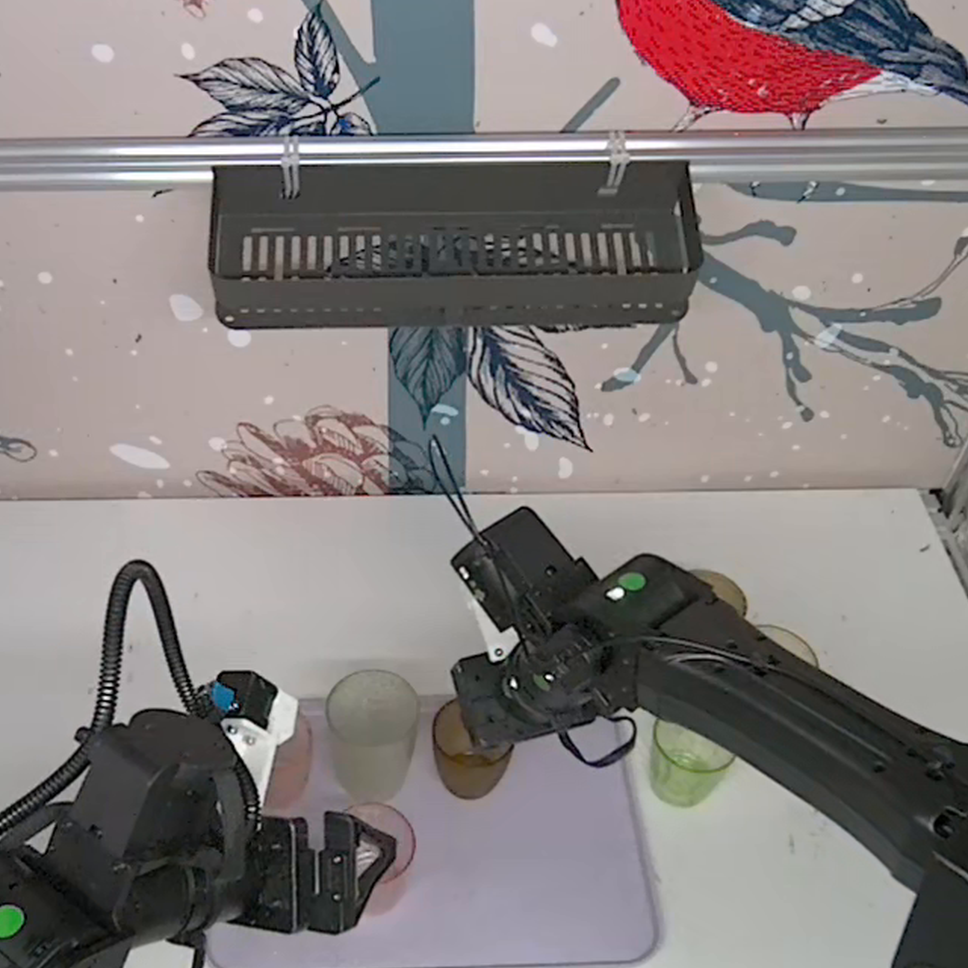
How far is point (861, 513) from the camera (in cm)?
122.6
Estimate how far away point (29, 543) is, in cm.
121.8
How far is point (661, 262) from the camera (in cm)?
94.5
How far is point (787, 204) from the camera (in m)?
1.01
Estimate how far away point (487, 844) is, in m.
0.98
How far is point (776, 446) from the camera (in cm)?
122.2
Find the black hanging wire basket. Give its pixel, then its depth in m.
(286, 253), 0.947 m
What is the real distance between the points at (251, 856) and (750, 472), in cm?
85.5
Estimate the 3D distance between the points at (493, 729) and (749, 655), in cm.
24.3
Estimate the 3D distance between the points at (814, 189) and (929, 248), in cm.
13.9
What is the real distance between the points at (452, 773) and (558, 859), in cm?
11.7
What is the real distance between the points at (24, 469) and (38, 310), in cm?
21.3
